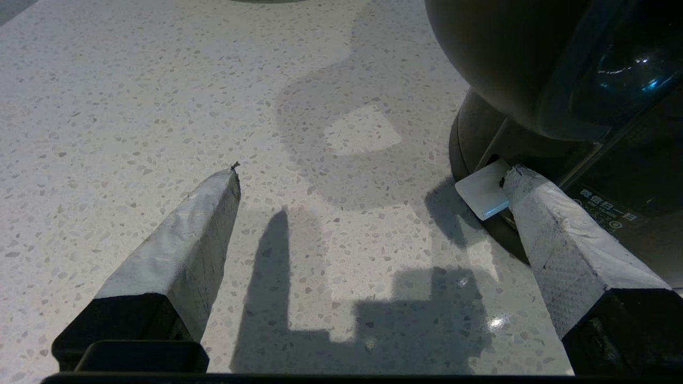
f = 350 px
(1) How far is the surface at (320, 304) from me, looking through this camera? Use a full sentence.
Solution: The surface at (320, 304) sits 14.9 cm from the camera.
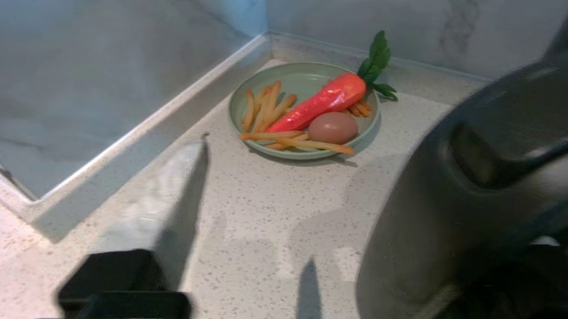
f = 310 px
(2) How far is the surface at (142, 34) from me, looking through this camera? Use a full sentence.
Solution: The surface at (142, 34) sits 34.4 cm from the camera.
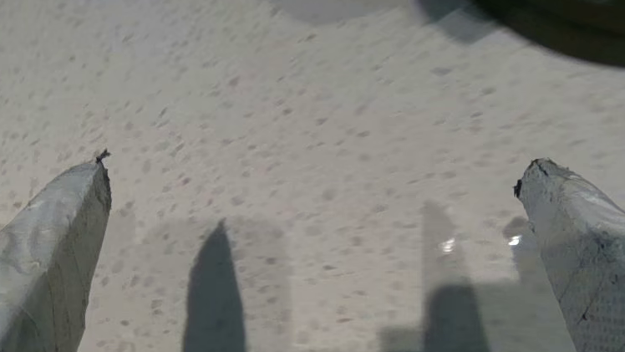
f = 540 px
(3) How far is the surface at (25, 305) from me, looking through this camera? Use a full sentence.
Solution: The surface at (25, 305) sits 7.9 cm from the camera.
